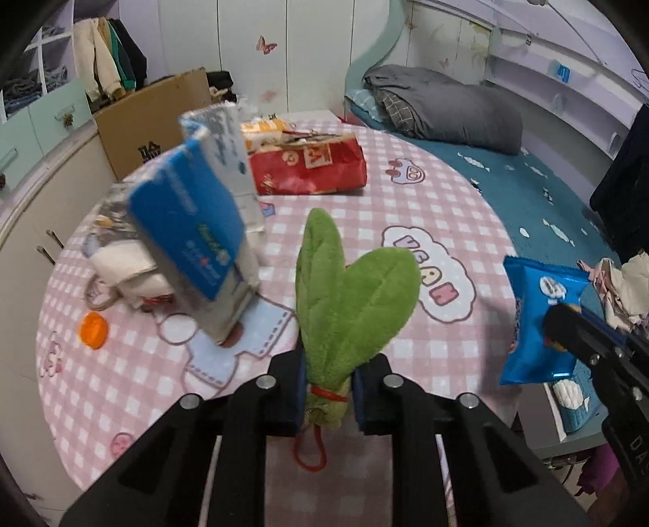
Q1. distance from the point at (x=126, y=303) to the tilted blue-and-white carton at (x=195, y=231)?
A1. approx. 15cm

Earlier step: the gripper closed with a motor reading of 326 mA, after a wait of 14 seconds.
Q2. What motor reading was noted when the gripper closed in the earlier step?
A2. The motor reading was 326 mA.

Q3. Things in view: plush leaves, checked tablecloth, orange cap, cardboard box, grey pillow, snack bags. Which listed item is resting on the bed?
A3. Pillow

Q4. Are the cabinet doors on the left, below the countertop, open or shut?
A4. Shut

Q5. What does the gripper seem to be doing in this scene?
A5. Picking up a green plush toy

